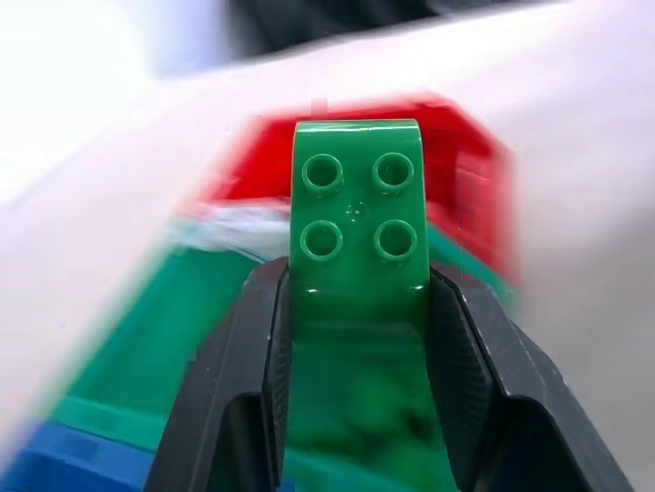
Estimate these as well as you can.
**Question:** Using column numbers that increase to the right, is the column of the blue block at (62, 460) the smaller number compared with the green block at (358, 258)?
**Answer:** yes

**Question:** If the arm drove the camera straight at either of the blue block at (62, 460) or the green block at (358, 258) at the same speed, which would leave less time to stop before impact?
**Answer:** the green block

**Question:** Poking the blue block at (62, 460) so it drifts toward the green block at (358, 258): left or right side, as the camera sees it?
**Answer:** left

